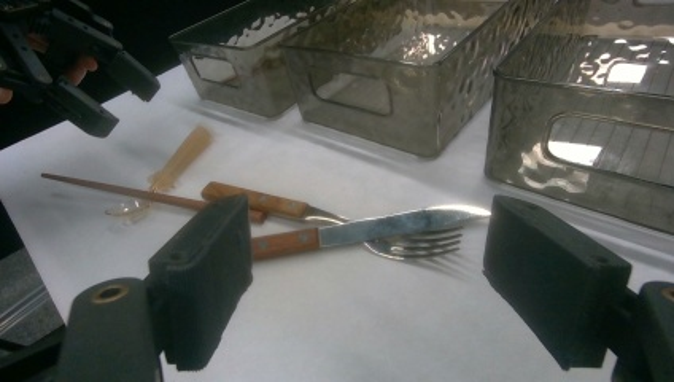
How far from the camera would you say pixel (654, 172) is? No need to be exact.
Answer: 0.22 meters.
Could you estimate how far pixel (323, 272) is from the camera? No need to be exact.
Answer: 0.21 meters.
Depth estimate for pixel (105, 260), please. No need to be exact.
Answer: 0.25 meters.
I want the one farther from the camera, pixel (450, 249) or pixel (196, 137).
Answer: Pixel (196, 137).
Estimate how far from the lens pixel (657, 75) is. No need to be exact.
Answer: 0.29 meters.
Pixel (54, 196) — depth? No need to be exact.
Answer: 0.33 meters.
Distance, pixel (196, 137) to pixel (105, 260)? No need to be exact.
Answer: 0.14 meters.
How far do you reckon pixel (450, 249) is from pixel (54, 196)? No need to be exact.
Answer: 0.36 meters.
